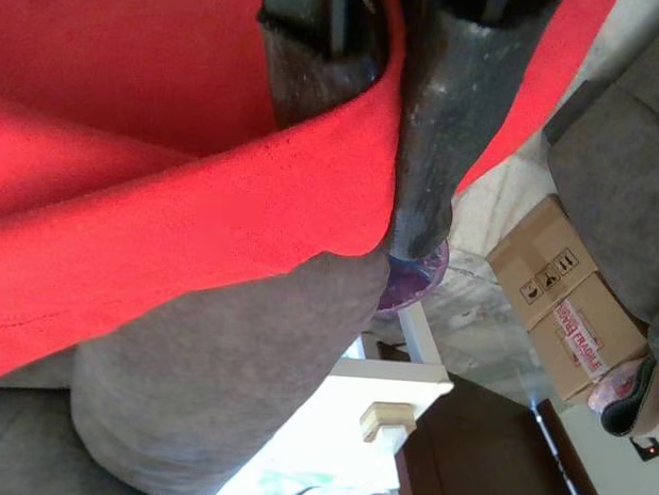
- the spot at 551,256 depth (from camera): 38.2 in
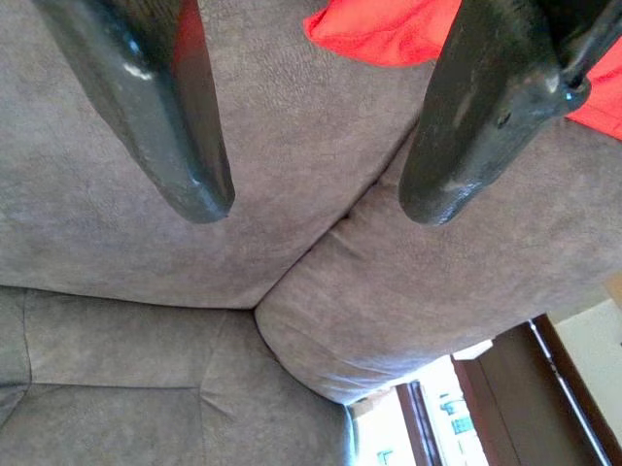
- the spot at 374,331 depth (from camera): 19.8 in
